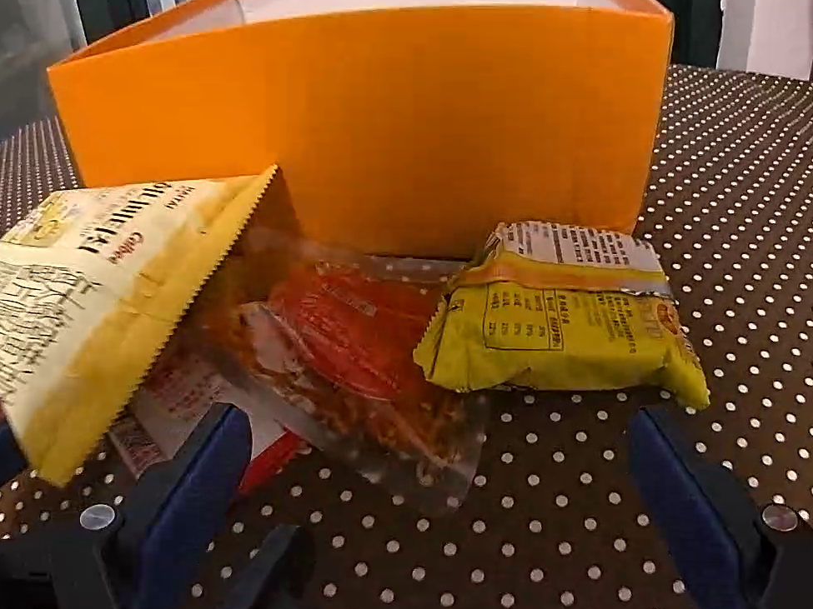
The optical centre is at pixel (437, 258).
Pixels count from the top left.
Prompt: What would the coordinates of the small yellow packet be in the camera's reference frame (x right, y up, z backward), in mm?
Response: (42, -18, -162)

